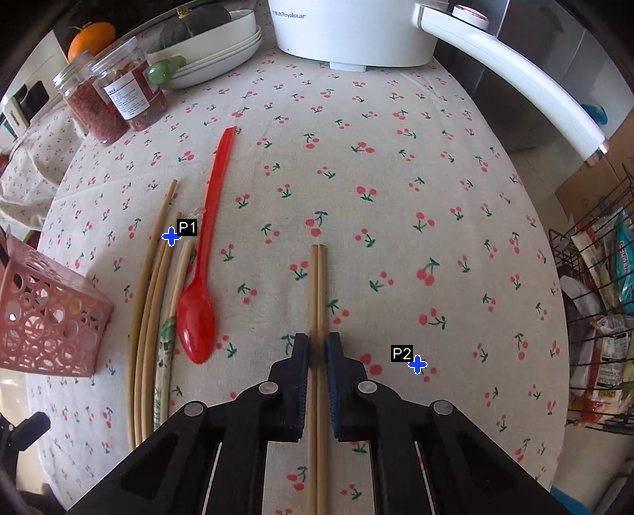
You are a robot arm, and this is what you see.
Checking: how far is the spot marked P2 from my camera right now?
around 12.1cm
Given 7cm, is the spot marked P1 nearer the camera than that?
no
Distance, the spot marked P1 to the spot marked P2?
around 17.6cm
